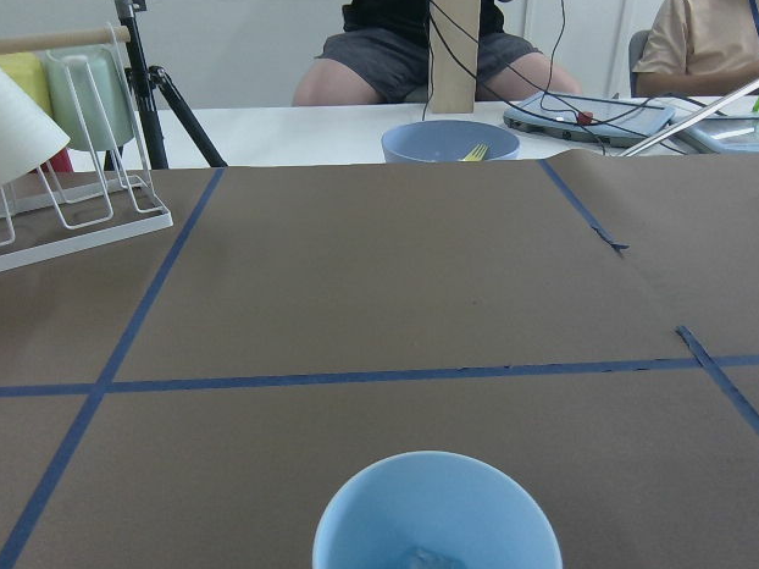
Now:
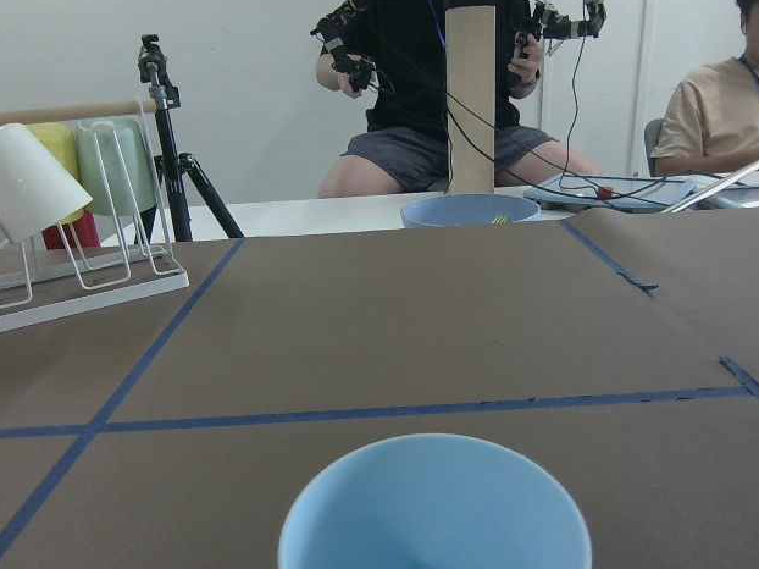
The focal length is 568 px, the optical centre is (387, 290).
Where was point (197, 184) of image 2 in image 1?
[168, 100]
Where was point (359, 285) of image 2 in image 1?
[344, 231]
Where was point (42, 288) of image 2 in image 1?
[21, 222]
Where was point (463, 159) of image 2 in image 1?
[444, 72]
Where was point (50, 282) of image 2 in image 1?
[29, 215]
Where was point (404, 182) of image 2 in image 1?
[382, 90]
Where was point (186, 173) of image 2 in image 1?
[157, 88]
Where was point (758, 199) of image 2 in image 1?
[732, 131]
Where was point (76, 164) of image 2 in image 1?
[47, 95]
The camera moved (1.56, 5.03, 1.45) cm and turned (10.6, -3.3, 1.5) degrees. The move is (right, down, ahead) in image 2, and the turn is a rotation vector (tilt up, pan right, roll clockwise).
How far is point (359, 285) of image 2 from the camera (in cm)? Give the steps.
In image 1: (344, 231)
Lens distortion: small
With the camera's turn undone = (344, 231) rotated by (-10.6, 3.3, -1.5) degrees = (377, 337)
Parallax in y = 337 - 285 = 52 px
Pixels from centre = 337 - 290 = 47 px
Depth = (focal length × move down - pixels from centre × move ahead) / parallax = (568 × 5.03 - 47 × 1.45) / 52 = (2857.04 - 68.15) / 52 = 2788.89 / 52 = 53.6 cm
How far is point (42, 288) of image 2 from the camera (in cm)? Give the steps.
In image 1: (21, 222)
Lens distortion: small
With the camera's turn undone = (21, 222) rotated by (-10.6, 3.3, -1.5) degrees = (67, 337)
Parallax in y = 337 - 288 = 49 px
Pixels from centre = 337 - 290 = 47 px
Depth = (focal length × move down - pixels from centre × move ahead) / parallax = (568 × 5.03 - 47 × 1.45) / 49 = (2857.04 - 68.15) / 49 = 2788.89 / 49 = 56.9 cm
